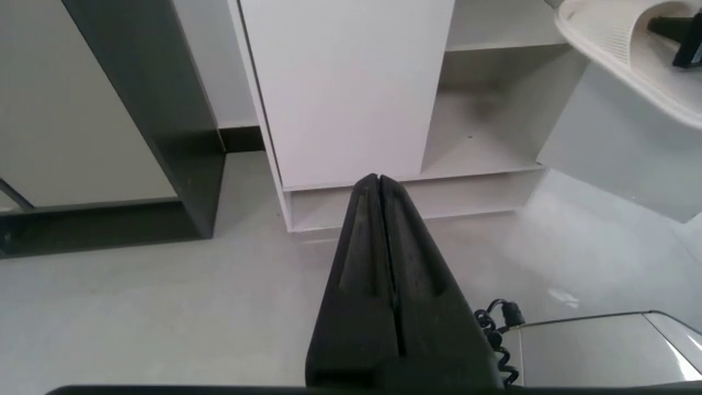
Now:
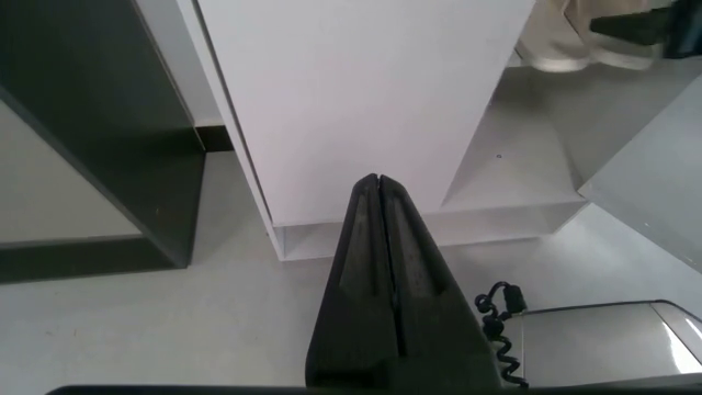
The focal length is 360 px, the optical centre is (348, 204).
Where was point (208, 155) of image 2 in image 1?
[228, 155]
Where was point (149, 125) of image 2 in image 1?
[185, 116]
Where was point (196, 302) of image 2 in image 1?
[218, 267]
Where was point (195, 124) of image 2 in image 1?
[218, 126]
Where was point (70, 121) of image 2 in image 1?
[137, 94]
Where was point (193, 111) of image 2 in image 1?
[217, 115]
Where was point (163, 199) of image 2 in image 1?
[194, 176]
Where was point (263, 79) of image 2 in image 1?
[278, 51]
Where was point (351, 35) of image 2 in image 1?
[338, 16]
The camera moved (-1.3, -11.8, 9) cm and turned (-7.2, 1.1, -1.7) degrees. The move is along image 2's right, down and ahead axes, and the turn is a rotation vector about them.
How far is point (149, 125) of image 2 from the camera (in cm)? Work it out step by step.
Match in image 1: (185, 116)
Lens distortion: small
Corrected for the turn = (185, 116) rotated by (7.2, -1.1, 1.7) degrees = (173, 60)
Parallax in y = 60 − 125 = -65 px
Pixels from centre = 60 − 204 = -144 px
Depth = (focal length × move down − pixels from centre × move ahead) ÷ parallax = (360 × (-11.8) − (-144) × 9) ÷ (-65) = (-4248 − (-1296)) ÷ (-65) = -2952 ÷ (-65) = 45.4 cm
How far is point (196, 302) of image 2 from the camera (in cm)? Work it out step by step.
Match in image 1: (218, 267)
Lens distortion: small
Corrected for the turn = (218, 267) rotated by (7.2, -1.1, 1.7) degrees = (211, 217)
Parallax in y = 217 − 302 = -85 px
Pixels from centre = 217 − 204 = 13 px
Depth = (focal length × move down − pixels from centre × move ahead) ÷ parallax = (360 × (-11.8) − 13 × 9) ÷ (-85) = (-4248 − 117) ÷ (-85) = -4365 ÷ (-85) = 51.4 cm
